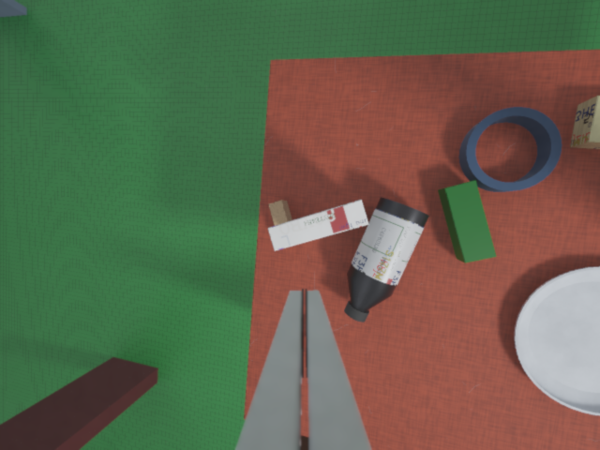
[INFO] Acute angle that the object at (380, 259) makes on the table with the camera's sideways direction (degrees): 68
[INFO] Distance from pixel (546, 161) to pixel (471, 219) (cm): 10
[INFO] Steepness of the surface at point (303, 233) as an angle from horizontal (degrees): 0
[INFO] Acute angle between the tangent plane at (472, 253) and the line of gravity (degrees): 90
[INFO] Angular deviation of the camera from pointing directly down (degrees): 13
